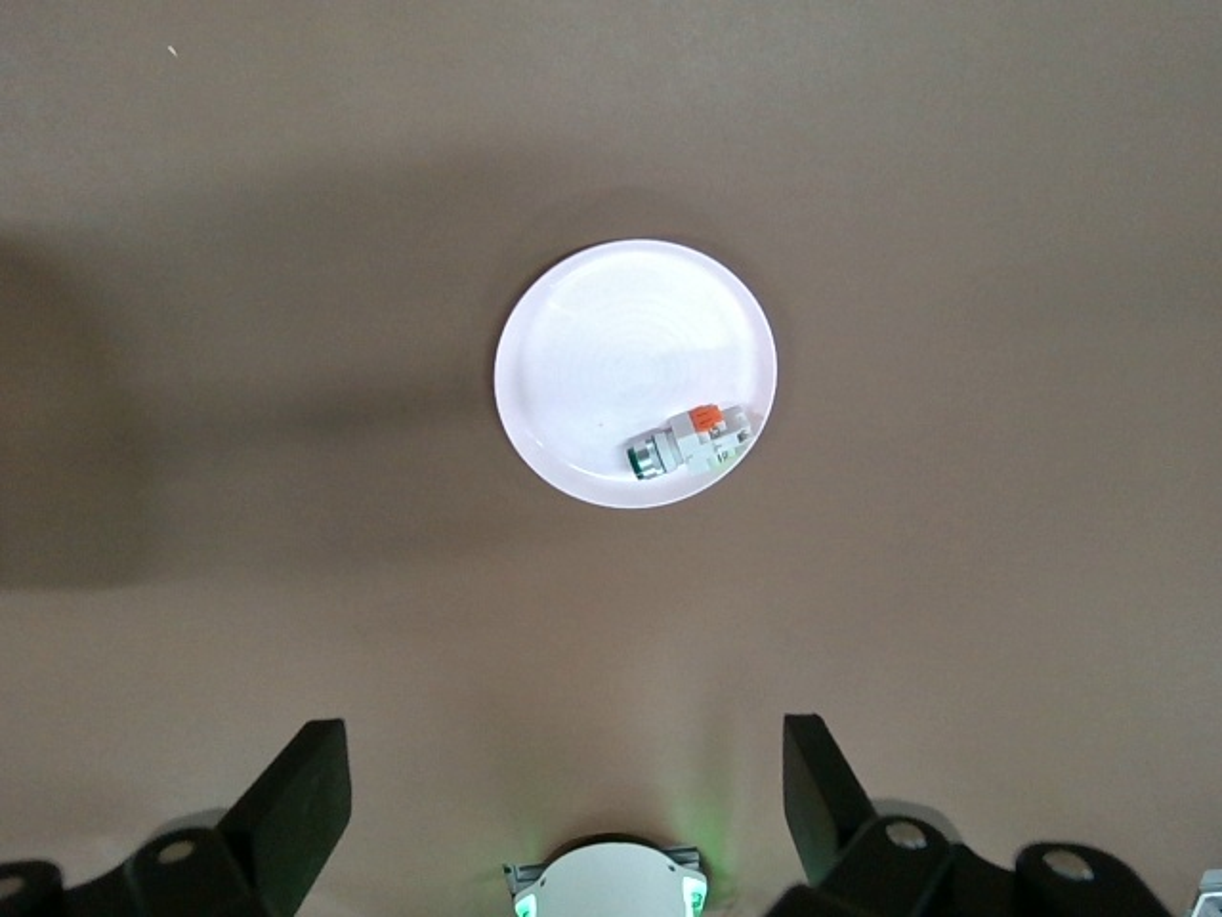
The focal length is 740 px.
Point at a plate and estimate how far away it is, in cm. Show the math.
Pixel: (638, 333)
Endpoints: (495, 373), (776, 373)
Size in pixels = 776 - 495 = 281 px
True size: about 18.5 cm
Distance = focal length * true size / size in pixels = 740 * 18.5 / 281 = 48.7 cm
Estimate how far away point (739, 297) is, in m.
0.470
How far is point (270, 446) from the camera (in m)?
0.502
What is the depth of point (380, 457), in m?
0.511
